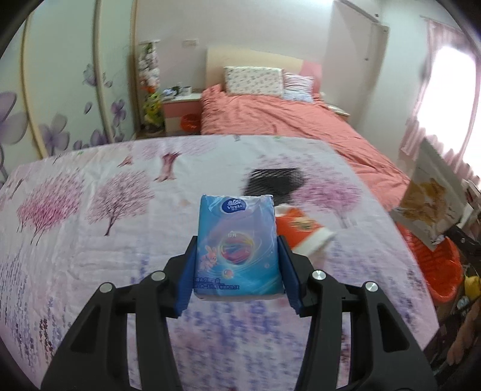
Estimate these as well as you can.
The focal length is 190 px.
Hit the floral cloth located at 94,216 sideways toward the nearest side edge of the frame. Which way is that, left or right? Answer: left
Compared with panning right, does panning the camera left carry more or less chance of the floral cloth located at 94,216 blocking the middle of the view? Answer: more
